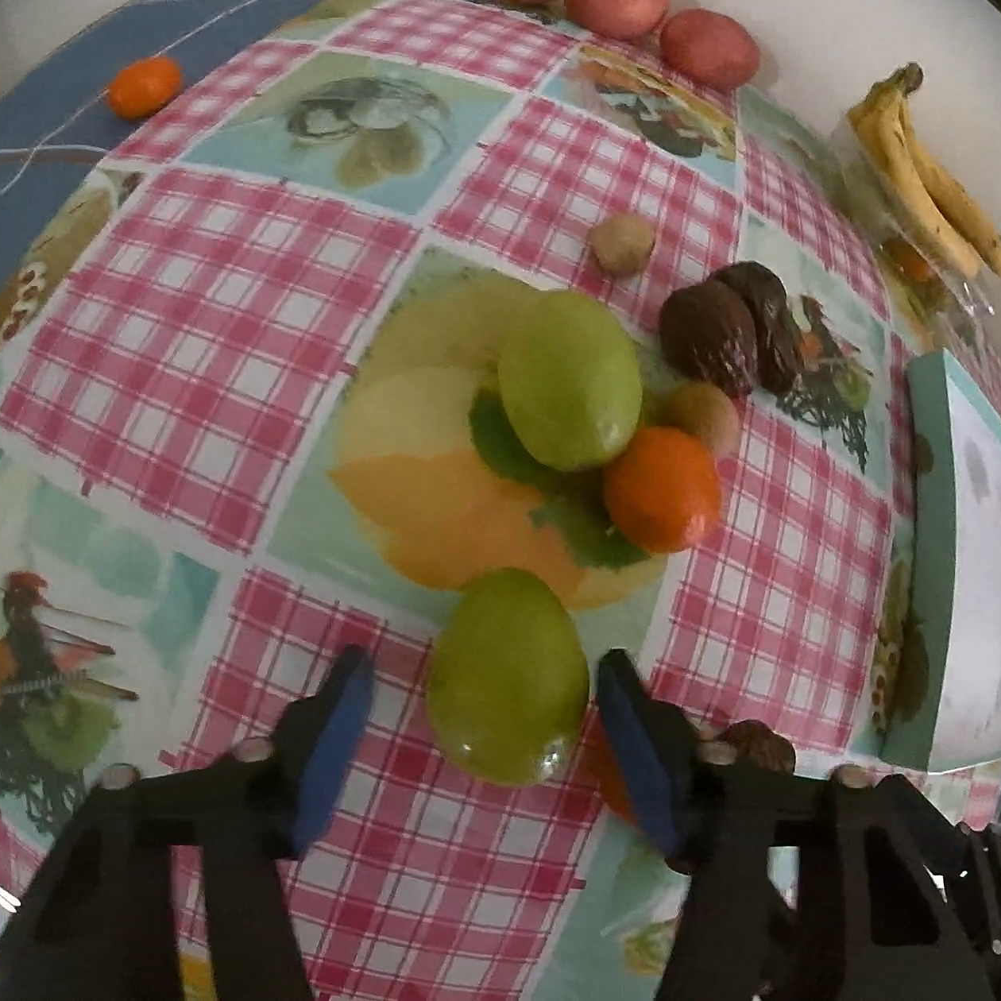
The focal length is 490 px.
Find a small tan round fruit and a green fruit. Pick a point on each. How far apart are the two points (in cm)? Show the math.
Small tan round fruit: at (699, 407), depth ≈ 13.8 cm
Green fruit: at (509, 665), depth ≈ 10.2 cm
Gap in the image plane ≈ 9.1 cm
Depth gap = 13.8 - 10.2 = 3.6 cm
Distance = √(gap in the image plane² + depth gap²) = √(9.1² + 3.6²) = 9.8 cm
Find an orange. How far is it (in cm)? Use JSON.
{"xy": [663, 496], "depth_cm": 12.3}
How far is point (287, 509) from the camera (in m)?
0.13
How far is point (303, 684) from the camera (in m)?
0.12
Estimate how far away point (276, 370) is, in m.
0.13
